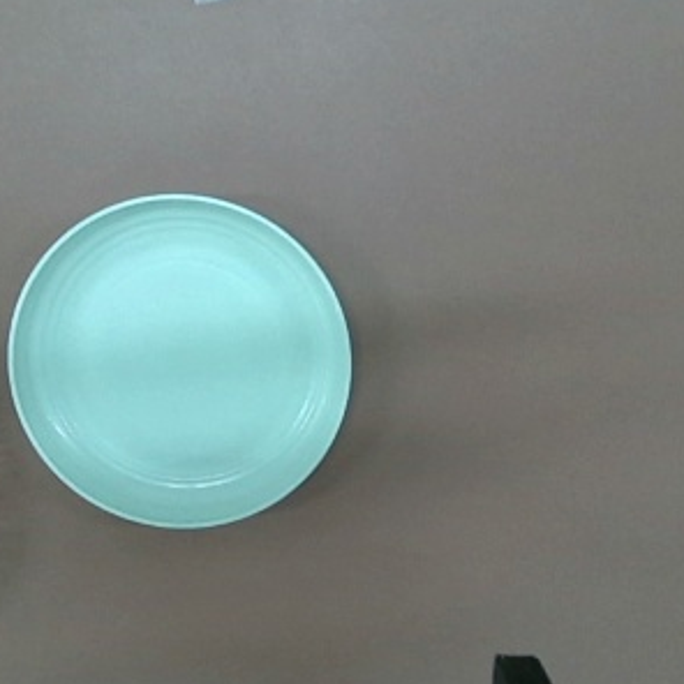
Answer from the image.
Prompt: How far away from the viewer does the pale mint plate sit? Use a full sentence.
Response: The distance from the camera to the pale mint plate is 0.535 m.

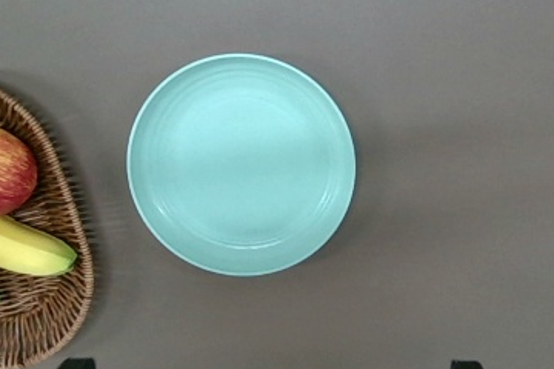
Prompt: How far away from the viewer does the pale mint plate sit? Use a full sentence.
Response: The distance from the camera to the pale mint plate is 0.535 m.

